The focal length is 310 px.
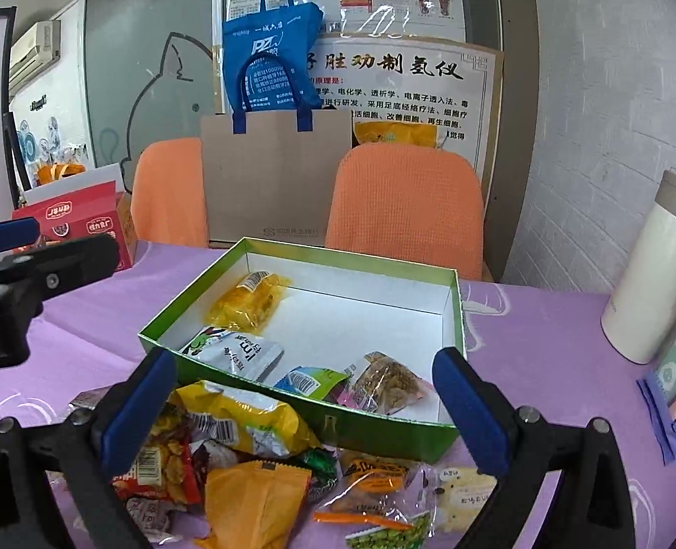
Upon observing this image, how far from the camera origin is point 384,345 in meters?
0.336

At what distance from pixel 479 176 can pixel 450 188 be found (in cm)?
39.1

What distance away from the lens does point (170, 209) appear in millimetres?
879

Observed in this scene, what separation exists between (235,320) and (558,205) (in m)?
0.843

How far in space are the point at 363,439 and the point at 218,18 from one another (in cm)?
121.2

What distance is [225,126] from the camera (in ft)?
2.369

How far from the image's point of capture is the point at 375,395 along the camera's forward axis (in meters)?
0.235

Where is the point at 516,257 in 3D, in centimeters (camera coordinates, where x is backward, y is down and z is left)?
(-96.3, -5.4, -63.7)

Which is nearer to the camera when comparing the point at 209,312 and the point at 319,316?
the point at 209,312

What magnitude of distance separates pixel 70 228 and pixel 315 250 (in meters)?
0.403

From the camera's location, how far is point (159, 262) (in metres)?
0.462

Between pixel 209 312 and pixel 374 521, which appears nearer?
pixel 374 521

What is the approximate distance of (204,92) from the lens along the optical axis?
0.936 metres

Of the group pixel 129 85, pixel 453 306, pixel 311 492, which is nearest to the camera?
pixel 311 492

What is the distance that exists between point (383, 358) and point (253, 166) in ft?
2.221

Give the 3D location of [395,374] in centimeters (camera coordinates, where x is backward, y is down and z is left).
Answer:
(-24.4, 8.3, -4.9)

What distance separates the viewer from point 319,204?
2.650ft

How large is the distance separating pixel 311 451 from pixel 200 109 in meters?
1.208

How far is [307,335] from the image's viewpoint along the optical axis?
0.345m

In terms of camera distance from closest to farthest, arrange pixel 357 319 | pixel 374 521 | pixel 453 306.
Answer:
pixel 374 521, pixel 453 306, pixel 357 319

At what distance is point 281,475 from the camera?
164mm

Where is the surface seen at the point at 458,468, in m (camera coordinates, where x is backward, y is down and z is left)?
(-0.199, 0.155, -0.101)

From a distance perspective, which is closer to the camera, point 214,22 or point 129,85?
point 214,22
